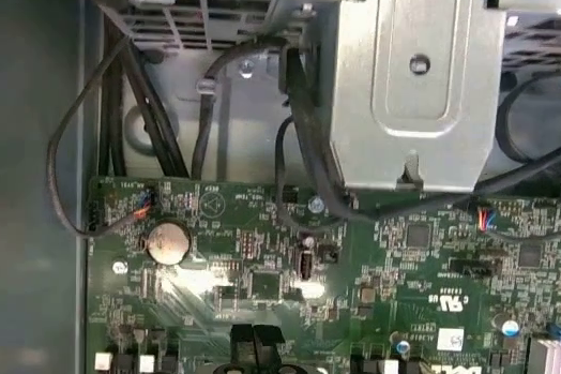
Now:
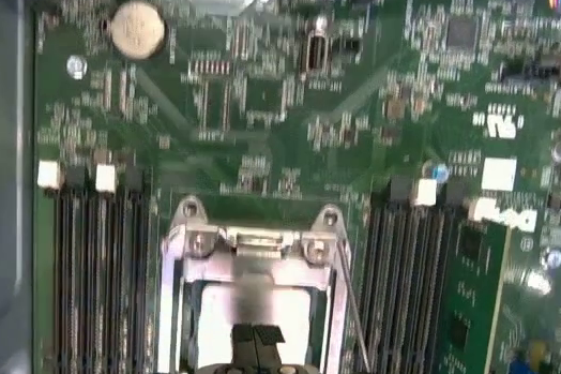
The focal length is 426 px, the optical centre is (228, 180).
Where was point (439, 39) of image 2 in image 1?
[401, 239]
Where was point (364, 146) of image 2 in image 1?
[344, 320]
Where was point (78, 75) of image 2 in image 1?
[121, 272]
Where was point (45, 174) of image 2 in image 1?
[100, 360]
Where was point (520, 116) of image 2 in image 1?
[465, 295]
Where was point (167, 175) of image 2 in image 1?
[191, 345]
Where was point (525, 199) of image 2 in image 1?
[471, 358]
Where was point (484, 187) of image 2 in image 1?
[439, 348]
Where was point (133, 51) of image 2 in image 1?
[164, 259]
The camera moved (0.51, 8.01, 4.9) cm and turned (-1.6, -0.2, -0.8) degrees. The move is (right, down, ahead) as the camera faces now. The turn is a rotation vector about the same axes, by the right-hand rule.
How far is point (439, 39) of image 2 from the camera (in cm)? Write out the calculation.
In image 1: (401, 239)
Lens distortion: small
Without the rotation = (401, 239) rotated by (1.6, 0.2, 0.8) degrees = (401, 229)
Shift in y = 229 - 39 = 190 px
Pixels from centre = 229 - 180 = 49 px
Depth = (focal length * move down - pixels from centre * move ahead) / shift = (426 * 8.01 - 49 * 4.9) / 190 = (3412.26 - 240.1) / 190 = 3172.16 / 190 = 16.7 cm
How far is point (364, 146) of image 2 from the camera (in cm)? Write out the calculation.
In image 1: (344, 320)
Lens distortion: small
Without the rotation = (344, 320) rotated by (1.6, 0.2, 0.8) degrees = (343, 309)
Shift in y = 309 - 146 = 163 px
Pixels from centre = 309 - 180 = 129 px
Depth = (focal length * move down - pixels from centre * move ahead) / shift = (426 * 8.01 - 129 * 4.9) / 163 = (3412.26 - 632.1) / 163 = 2780.16 / 163 = 17.1 cm
